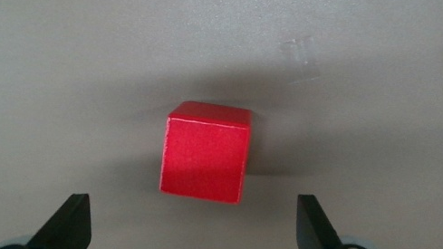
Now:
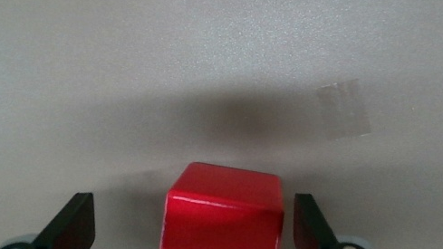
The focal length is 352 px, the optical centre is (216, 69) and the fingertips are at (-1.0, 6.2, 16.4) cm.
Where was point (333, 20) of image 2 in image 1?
out of view
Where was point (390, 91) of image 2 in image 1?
[335, 45]
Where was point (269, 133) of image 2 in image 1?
[243, 78]
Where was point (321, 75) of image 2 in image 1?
[283, 33]
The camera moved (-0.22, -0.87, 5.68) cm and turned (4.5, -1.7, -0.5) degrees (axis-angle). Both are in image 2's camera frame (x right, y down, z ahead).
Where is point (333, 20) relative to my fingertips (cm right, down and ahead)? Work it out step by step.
Same point in image 1: out of view, so can't triangulate
Estimated depth ≈ 18.7 cm
Right of the camera = (x - centre x) × depth / focal length = (333 - 216) × 18.7 / 352 = 6.2 cm
Down from the camera = (y - centre y) × depth / focal length = (20 - 69) × 18.7 / 352 = -2.6 cm
From the fingertips = (right, down, depth) - fingertips = (6.2, -2.6, 18.7) - (-1.0, 6.2, 16.4) = (7.2, -8.8, 2.3) cm
Between the fingers? no
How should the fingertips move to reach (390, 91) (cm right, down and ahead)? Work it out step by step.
Same point in image 1: (335, 45)
Lens distortion: small
With the camera's turn undone = (335, 45) rotated by (-4.5, 1.7, 0.5) degrees = (347, 74)
Disparity in x = 347 - 390 = -43 px
Pixels from centre = 347 - 216 = 131 px
Depth = (focal length × move right - pixels from centre × move ahead) / disparity = (352 × (-0.22) - 131 × 5.68) / (-43) = (-77.44 - 744.08) / (-43) = -821.52 / (-43) = 19.1 cm
Right of the camera = (x - centre x) × depth / focal length = (390 - 216) × 19.1 / 352 = 9.4 cm
Down from the camera = (y - centre y) × depth / focal length = (91 - 69) × 19.1 / 352 = 1.2 cm
From the fingertips = (right, down, depth) - fingertips = (9.4, 1.2, 19.1) - (-1.0, 6.2, 16.4) = (10.4, -5.0, 2.7) cm
Between the fingers? no
